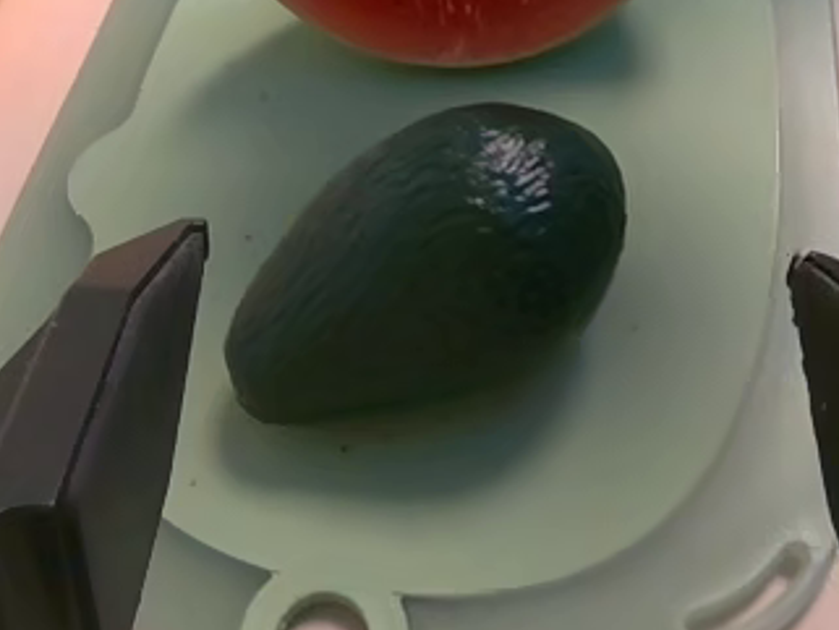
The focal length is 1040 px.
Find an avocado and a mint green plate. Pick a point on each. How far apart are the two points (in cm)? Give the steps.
Avocado: at (456, 252), depth ≈ 19.2 cm
Mint green plate: at (602, 526), depth ≈ 20.8 cm
Gap across the image ≈ 6.4 cm
Depth gap = 20.8 − 19.2 = 1.6 cm
Straight-line distance = √(gap across the image² + depth gap²) = √(6.4² + 1.6²) = 6.6 cm
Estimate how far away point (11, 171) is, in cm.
28.4
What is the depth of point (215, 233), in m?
0.262
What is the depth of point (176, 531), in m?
0.215
